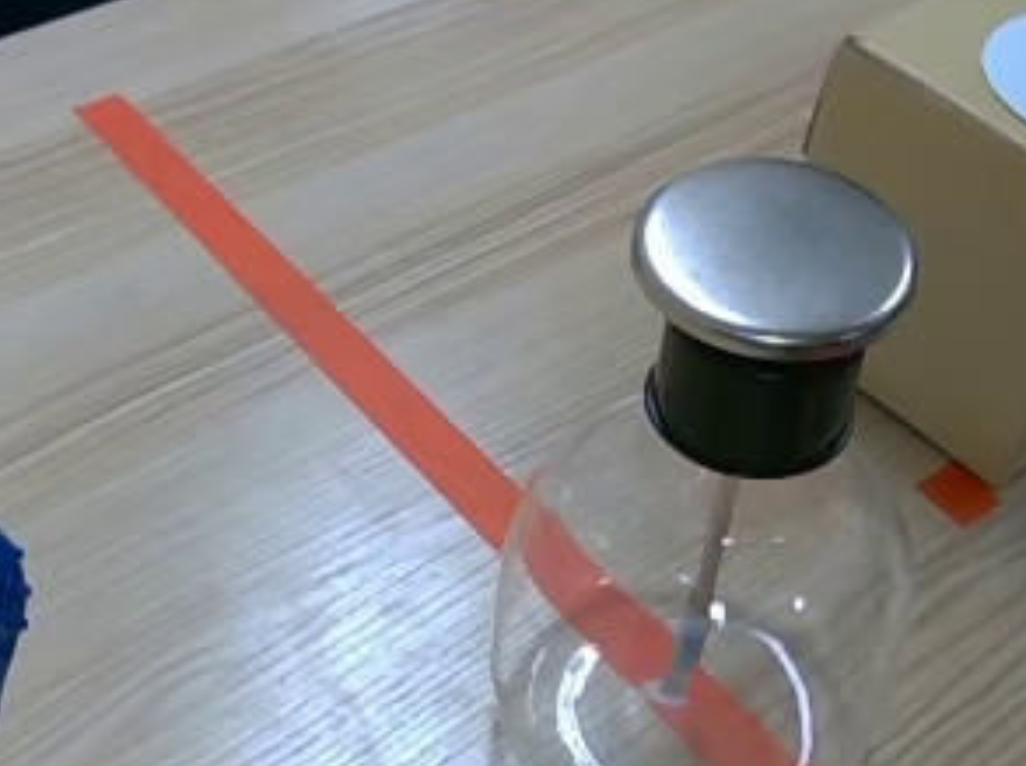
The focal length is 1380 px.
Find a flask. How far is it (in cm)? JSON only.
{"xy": [702, 599], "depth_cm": 27.1}
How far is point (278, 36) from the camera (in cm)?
54.5
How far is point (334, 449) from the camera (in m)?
0.405
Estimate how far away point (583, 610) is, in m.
0.283
